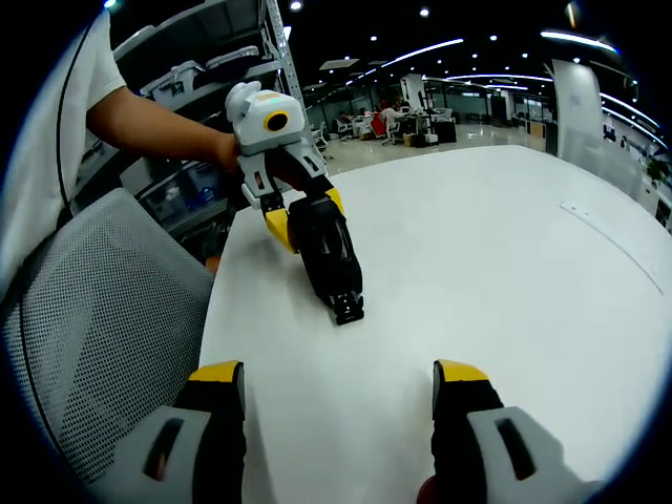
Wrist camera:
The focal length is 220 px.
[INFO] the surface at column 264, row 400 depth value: 13.6cm.
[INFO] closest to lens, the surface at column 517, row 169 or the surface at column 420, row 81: The surface at column 517, row 169.
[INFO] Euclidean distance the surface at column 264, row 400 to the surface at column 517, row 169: 67.4cm.
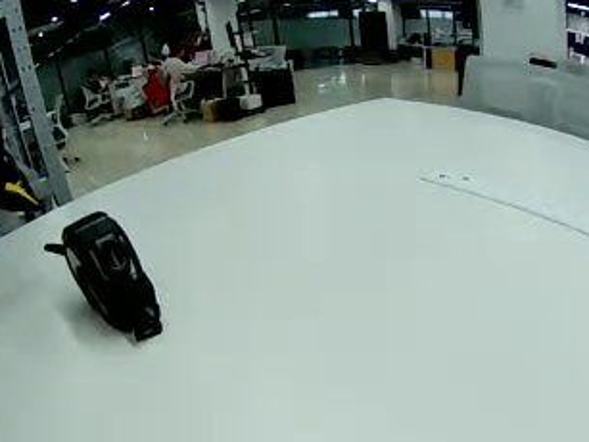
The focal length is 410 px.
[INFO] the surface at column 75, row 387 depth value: 24.4cm.
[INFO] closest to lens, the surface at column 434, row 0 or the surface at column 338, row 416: The surface at column 338, row 416.
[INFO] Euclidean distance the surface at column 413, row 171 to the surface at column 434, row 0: 674.7cm.
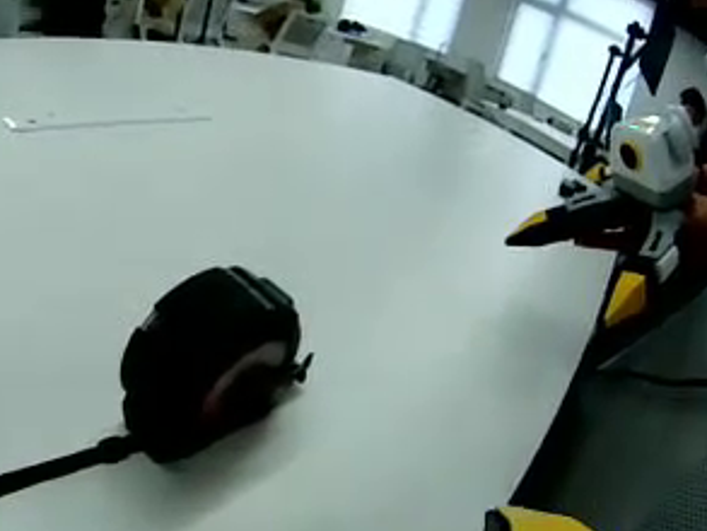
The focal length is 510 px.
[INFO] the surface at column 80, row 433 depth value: 21.3cm.
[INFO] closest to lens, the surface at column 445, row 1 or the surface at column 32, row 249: The surface at column 32, row 249.
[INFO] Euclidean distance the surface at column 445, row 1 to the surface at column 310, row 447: 664.8cm.
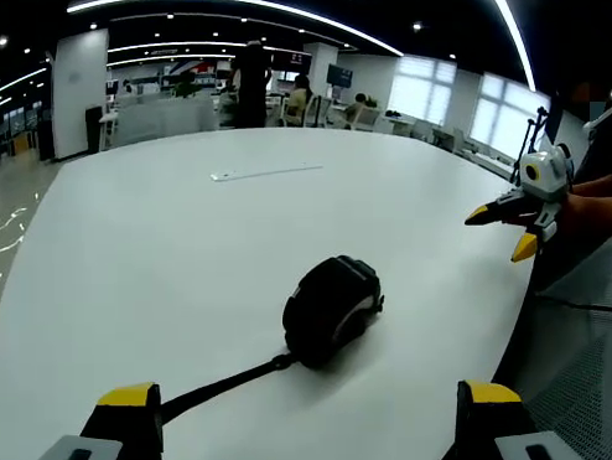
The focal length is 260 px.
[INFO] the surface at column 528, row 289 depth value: 33.9cm.
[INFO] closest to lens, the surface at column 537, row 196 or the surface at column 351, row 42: The surface at column 537, row 196.
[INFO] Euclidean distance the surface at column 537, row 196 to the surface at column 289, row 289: 39.4cm.
